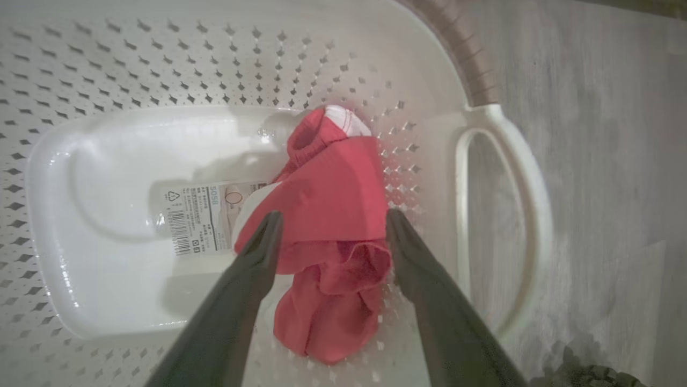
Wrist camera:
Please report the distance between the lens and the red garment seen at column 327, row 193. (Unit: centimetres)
about 17 centimetres
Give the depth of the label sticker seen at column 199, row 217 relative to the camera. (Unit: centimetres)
about 24 centimetres
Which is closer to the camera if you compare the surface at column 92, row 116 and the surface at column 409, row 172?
the surface at column 409, row 172
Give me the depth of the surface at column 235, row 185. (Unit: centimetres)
about 24 centimetres
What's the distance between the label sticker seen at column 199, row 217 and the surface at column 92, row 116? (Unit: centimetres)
about 11 centimetres
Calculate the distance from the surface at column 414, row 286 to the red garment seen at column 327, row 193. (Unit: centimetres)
about 10 centimetres
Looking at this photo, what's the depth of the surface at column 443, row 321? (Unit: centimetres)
about 6 centimetres
